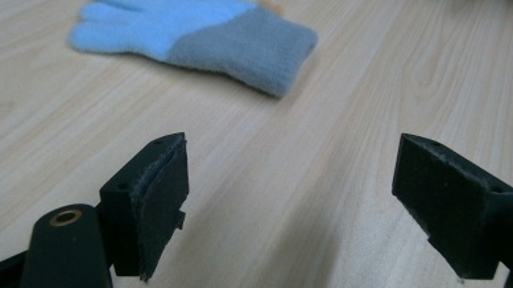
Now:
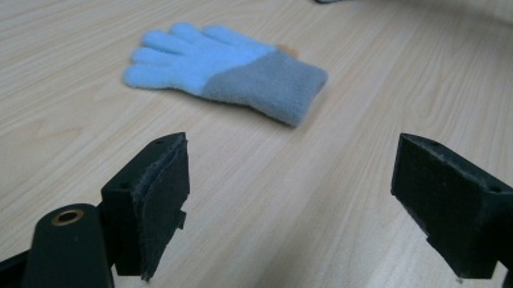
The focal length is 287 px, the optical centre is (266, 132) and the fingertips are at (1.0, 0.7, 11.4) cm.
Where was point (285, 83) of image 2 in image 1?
[268, 46]
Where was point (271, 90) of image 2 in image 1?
[251, 54]
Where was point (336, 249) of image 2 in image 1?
[331, 240]
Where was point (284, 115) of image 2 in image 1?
[267, 84]
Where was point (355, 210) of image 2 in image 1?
[351, 195]
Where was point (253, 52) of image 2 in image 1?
[230, 8]
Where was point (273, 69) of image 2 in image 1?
[254, 29]
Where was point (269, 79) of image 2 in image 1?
[249, 42]
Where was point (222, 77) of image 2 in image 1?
[192, 38]
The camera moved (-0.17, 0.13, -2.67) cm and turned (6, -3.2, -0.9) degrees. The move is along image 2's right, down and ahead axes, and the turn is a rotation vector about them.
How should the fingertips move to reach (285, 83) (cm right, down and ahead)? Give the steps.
Match in image 1: (268, 46)
Lens distortion: small
Corrected for the turn = (268, 46) rotated by (-6, 3.2, 0.9) degrees = (285, 78)
Parallax in y = 78 - 83 = -5 px, too small to triangulate
Depth by eye ≈ 18.5 cm
Right of the camera = (x - centre x) * depth / focal length = (285 - 266) * 18.5 / 287 = 1.2 cm
Down from the camera = (y - centre y) * depth / focal length = (83 - 132) * 18.5 / 287 = -3.2 cm
Offset = (right, down, depth) - fingertips = (1.2, -3.2, 18.5) - (1.0, 0.7, 11.4) = (0.2, -3.9, 7.1) cm
Would closing now pinch that exact spot? no
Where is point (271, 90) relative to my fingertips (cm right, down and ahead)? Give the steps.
Match in image 1: (251, 54)
Lens distortion: small
Corrected for the turn = (251, 54) rotated by (-6, 3.2, 0.9) degrees = (268, 85)
Parallax in y = 85 - 90 = -5 px, too small to triangulate
Depth by eye ≈ 17.8 cm
Right of the camera = (x - centre x) * depth / focal length = (271 - 266) * 17.8 / 287 = 0.3 cm
Down from the camera = (y - centre y) * depth / focal length = (90 - 132) * 17.8 / 287 = -2.6 cm
Offset = (right, down, depth) - fingertips = (0.3, -2.6, 17.8) - (1.0, 0.7, 11.4) = (-0.7, -3.3, 6.4) cm
Would closing now pinch that exact spot? no
